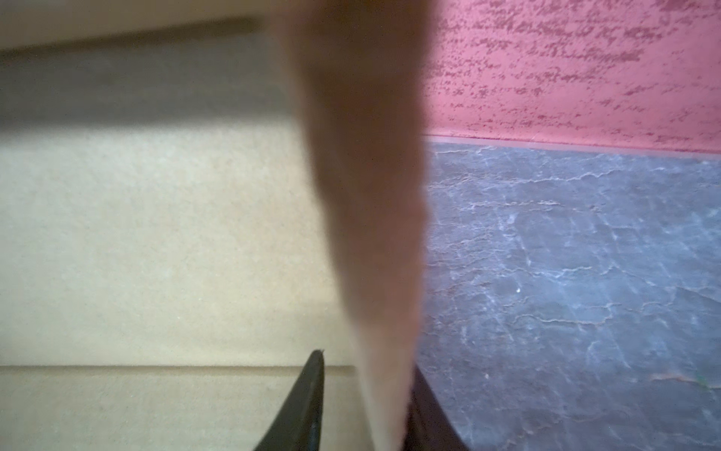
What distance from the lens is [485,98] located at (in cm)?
25.4

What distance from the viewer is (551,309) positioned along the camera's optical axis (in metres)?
0.18

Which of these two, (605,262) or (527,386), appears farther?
(605,262)

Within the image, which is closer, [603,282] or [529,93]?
[603,282]

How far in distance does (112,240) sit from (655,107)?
41.5 centimetres

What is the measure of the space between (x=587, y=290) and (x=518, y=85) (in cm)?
17.6

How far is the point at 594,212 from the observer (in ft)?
0.71

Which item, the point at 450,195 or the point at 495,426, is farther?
the point at 450,195

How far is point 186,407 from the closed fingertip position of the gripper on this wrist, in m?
0.11

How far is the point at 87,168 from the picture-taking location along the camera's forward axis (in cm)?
7.7

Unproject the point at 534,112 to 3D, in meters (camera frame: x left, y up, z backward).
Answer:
(-0.183, 0.102, -0.260)

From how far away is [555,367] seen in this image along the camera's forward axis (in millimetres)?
160

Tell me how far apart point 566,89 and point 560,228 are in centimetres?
12.7

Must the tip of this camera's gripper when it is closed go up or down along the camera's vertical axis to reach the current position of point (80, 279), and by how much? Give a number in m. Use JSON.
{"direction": "up", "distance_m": 0.029}

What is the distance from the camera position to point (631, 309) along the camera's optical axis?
0.18 meters

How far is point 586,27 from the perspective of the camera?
19.8 centimetres

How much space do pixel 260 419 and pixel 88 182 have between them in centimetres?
13.1

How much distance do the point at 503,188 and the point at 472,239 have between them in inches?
2.52

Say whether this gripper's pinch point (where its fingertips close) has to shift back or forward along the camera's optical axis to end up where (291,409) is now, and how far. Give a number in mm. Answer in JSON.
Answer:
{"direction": "back", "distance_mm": 28}

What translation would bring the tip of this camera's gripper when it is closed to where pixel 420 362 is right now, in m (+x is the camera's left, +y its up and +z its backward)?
(-0.042, -0.036, -0.069)

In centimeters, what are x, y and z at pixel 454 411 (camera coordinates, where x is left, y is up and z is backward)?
(-5.8, -10.7, -15.0)

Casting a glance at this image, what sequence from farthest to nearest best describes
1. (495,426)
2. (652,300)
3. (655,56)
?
(655,56) → (652,300) → (495,426)

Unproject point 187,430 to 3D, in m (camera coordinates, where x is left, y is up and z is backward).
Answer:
(0.088, -0.103, -0.132)

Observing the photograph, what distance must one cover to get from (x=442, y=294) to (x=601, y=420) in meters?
0.10

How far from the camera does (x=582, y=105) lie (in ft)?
0.81

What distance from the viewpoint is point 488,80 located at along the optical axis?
23.8 cm

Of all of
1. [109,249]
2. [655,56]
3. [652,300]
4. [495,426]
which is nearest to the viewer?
[109,249]
